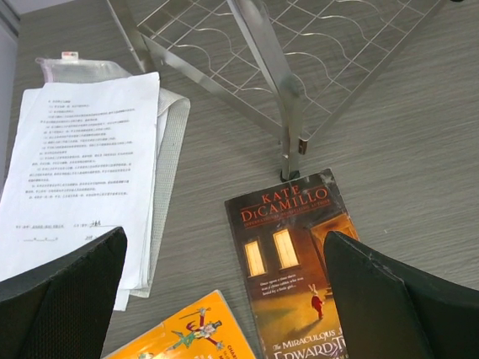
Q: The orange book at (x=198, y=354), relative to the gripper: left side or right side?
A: left
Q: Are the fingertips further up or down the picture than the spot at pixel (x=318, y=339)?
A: Up.
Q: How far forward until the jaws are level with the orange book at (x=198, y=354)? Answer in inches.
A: 0.2
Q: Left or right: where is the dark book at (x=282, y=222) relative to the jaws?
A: right
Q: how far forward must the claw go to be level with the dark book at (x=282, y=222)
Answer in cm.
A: 12.8
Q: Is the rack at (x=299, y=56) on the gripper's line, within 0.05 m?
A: No.
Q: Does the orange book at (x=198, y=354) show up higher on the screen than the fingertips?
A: No.
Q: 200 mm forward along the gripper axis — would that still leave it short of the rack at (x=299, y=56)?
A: Yes.
